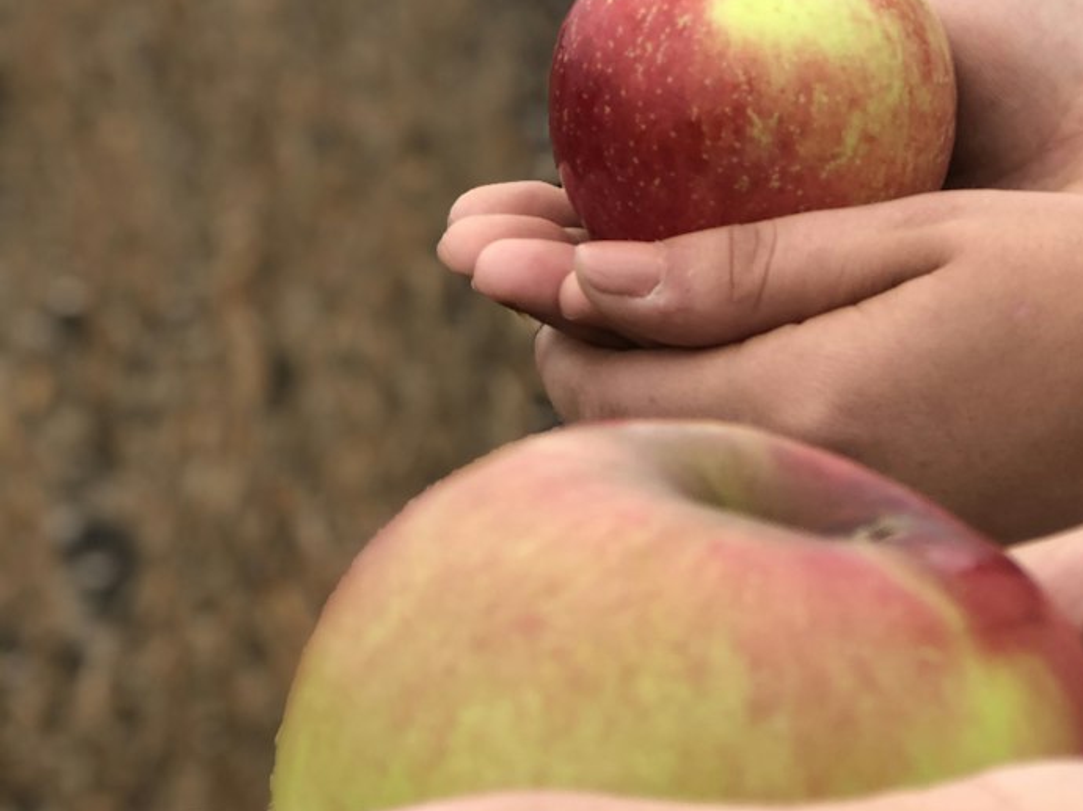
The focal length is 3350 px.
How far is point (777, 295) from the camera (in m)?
0.460
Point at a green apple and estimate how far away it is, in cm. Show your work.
Pixel: (675, 636)
Edge pixels: (305, 654), (1064, 623)
Apparent size = √((1064 − 305)² + (654 − 623)²) = 760 px
True size ≈ 7.4 cm
Distance = focal length × true size / apparent size = 3350 × 7.4 / 760 = 32.6 cm
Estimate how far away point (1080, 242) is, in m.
0.454
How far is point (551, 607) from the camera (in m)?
0.323
